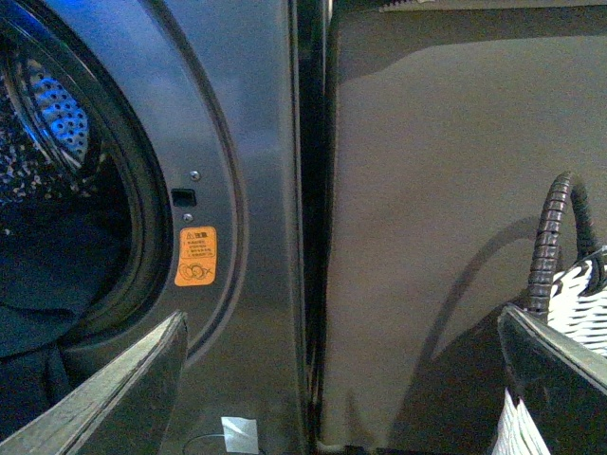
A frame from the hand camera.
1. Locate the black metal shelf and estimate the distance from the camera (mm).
I'd need a view that shows the black metal shelf, and this one doesn't.
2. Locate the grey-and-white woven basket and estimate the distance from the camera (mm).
<584, 304>, 284 millimeters
